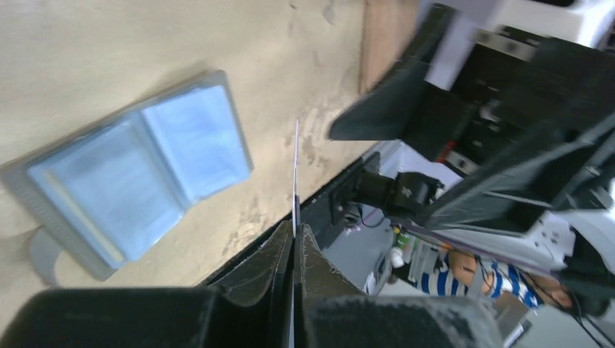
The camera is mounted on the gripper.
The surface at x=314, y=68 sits 396 millimeters from the camera.
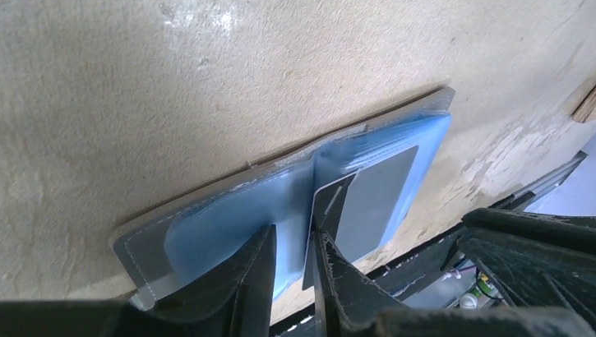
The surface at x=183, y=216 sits 116 millimeters from the camera.
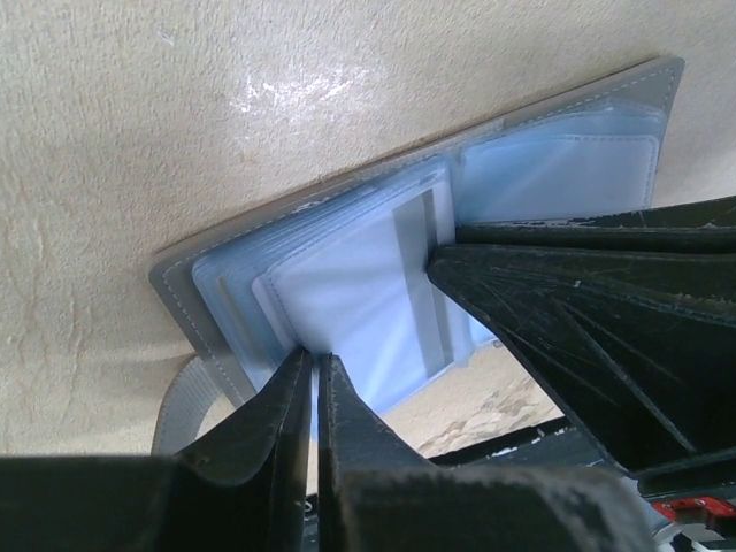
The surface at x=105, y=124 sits 97 millimeters from the camera.
